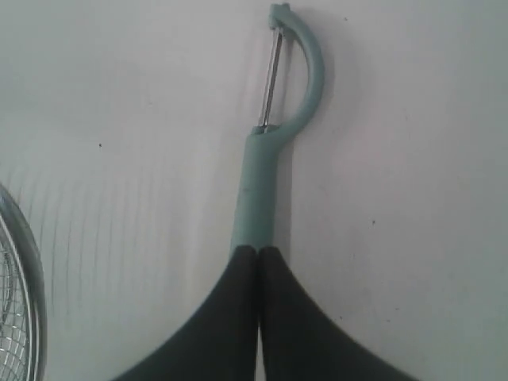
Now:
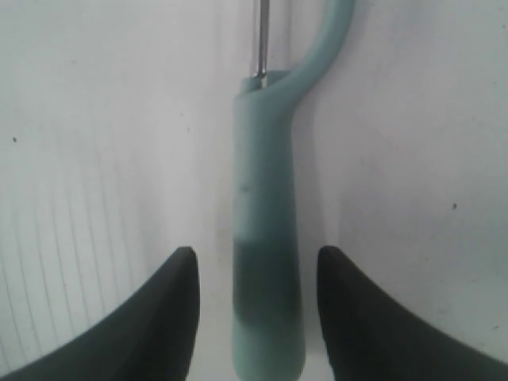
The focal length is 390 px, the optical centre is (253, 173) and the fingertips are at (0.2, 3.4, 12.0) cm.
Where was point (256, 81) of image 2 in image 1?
[261, 129]
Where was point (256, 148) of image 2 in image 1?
[256, 168]
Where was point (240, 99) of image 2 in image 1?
[251, 137]
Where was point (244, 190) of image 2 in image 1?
[246, 191]
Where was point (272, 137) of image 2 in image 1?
[267, 162]
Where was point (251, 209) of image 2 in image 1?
[247, 203]
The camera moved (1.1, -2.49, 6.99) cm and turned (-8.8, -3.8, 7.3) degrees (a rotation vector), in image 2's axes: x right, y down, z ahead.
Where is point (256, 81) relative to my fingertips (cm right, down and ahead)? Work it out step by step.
Same point in image 1: (261, 129)
Lens distortion: small
Without the rotation = (261, 129) rotated by (8.8, 3.8, -7.3) degrees = (278, 64)
Disparity in x = 278 - 256 = 22 px
Pixels from centre = 278 - 253 = 25 px
Depth = (focal length × move right - pixels from centre × move ahead) / disparity = (390 × 1.1 - 25 × 6.99) / 22 = (429 - 174.75) / 22 = 254.25 / 22 = 11.6 cm
Right of the camera = (x - centre x) × depth / focal length = (256 - 253) × 11.6 / 390 = 0.1 cm
Down from the camera = (y - centre y) × depth / focal length = (81 - 173) × 11.6 / 390 = -2.7 cm
From the fingertips = (right, down, depth) - fingertips = (0.1, -2.7, 11.6) - (0.2, 3.4, 12.0) = (-0.1, -6.1, -0.4) cm
Between the fingers? no
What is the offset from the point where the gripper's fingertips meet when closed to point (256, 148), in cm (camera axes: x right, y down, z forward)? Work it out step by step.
Same point in image 1: (256, 168)
Lens distortion: small
Without the rotation = (256, 168) rotated by (8.8, 3.8, -7.3) degrees = (278, 106)
Disparity in y = 106 - 148 = -42 px
Pixels from centre = 106 - 173 = -67 px
Depth = (focal length × move down - pixels from centre × move ahead) / disparity = (390 × (-2.49) - (-67) × 6.99) / (-42) = (-971.1 - (-468.33)) / (-42) = -502.77 / (-42) = 12.0 cm
Right of the camera = (x - centre x) × depth / focal length = (256 - 253) × 12.0 / 390 = 0.1 cm
Down from the camera = (y - centre y) × depth / focal length = (148 - 173) × 12.0 / 390 = -0.8 cm
From the fingertips = (right, down, depth) - fingertips = (0.1, -0.8, 12.0) - (0.2, 3.4, 12.0) = (-0.1, -4.2, 0.0) cm
Between the fingers? no
